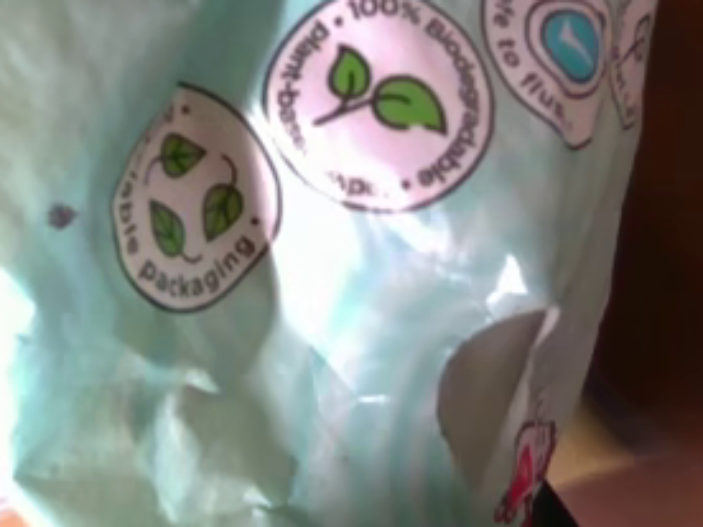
Input: Estimate depth: the surface at <531, 502>. [centimetres]
Output: 8
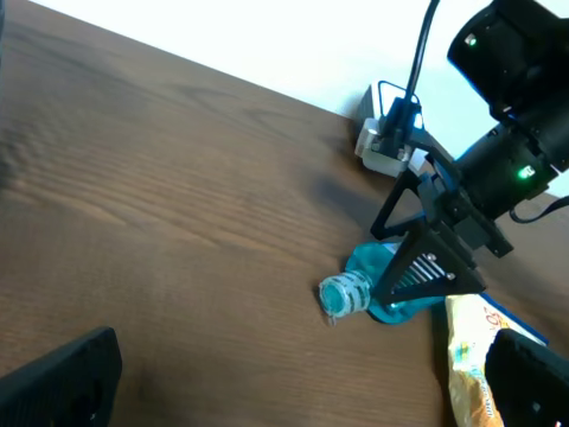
Input: Estimate depth: the surface at <526, 126>. [centimetres]
Output: 26
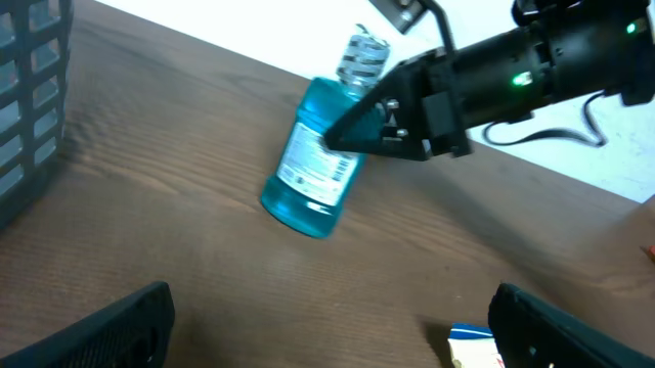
Input: Estimate depth: the surface at <433, 35>. [centimetres]
Output: 56
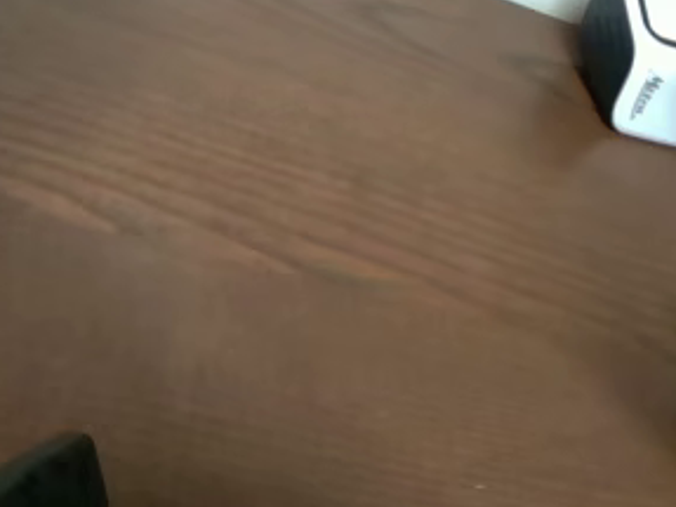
Input: Estimate depth: the surface at <93, 175>. [centimetres]
Output: 33
